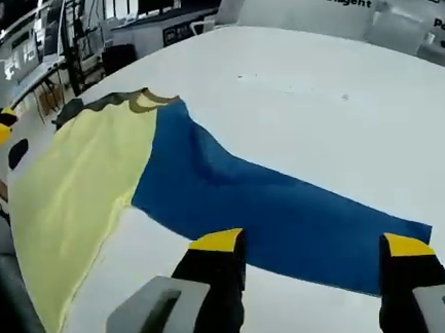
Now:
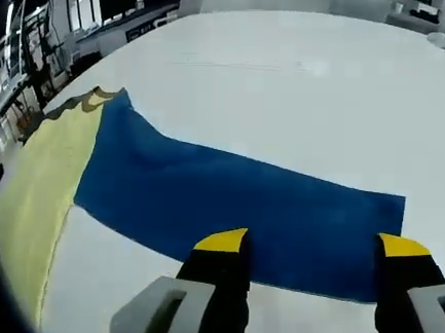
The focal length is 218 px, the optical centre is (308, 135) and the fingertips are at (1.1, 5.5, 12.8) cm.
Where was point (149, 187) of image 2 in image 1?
[215, 200]
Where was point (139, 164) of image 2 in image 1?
[201, 176]
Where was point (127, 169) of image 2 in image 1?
[188, 179]
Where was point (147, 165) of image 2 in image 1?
[209, 179]
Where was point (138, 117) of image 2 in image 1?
[200, 131]
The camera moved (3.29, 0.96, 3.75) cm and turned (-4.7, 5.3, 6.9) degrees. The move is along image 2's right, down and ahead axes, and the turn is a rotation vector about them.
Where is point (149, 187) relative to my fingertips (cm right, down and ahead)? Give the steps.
Same point in image 1: (215, 200)
Lens distortion: too large to triangulate
Depth by eye ≈ 14.8 cm
Right of the camera ≈ -13.8 cm
Down from the camera ≈ 4.5 cm
From the fingertips = (right, down, depth) - fingertips = (-13.8, 4.5, 14.8) - (1.1, 5.5, 12.8) = (-14.9, -1.0, 2.0) cm
Would the fingertips close on that exact spot? no
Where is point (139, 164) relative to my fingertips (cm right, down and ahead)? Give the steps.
Same point in image 1: (201, 176)
Lens distortion: too large to triangulate
Depth by eye ≈ 16.3 cm
Right of the camera ≈ -16.5 cm
Down from the camera ≈ 2.8 cm
From the fingertips = (right, down, depth) - fingertips = (-16.5, 2.8, 16.3) - (1.1, 5.5, 12.8) = (-17.6, -2.7, 3.5) cm
Would the fingertips close on that exact spot? no
